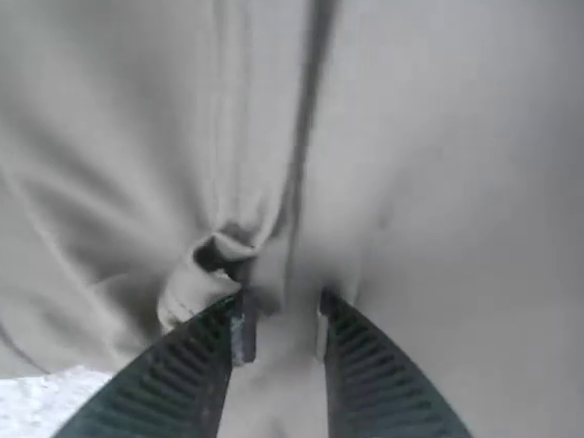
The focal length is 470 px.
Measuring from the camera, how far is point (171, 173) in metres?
0.11

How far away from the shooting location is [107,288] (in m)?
0.12

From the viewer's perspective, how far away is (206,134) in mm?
110

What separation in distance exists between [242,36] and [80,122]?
0.138 ft

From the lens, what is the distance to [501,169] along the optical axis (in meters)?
0.11

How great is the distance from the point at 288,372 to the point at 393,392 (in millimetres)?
51

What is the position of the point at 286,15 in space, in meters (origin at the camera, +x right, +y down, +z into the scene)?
(-0.001, -0.042, 0.097)

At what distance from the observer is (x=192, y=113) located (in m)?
0.11

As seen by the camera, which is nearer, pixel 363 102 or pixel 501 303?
pixel 363 102

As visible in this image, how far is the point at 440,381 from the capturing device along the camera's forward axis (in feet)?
0.46

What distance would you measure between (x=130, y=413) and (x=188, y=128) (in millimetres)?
62

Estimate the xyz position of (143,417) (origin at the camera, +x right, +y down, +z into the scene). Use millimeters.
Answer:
(-27, 36, 83)

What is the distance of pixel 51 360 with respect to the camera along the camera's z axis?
0.430 ft

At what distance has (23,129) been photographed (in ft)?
0.35

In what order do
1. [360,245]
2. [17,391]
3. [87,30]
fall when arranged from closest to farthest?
[87,30] < [360,245] < [17,391]

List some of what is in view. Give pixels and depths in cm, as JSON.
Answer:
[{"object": "olive cloth", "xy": [434, 136], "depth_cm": 11.0}]

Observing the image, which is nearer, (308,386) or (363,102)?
(363,102)

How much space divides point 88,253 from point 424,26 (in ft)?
0.32
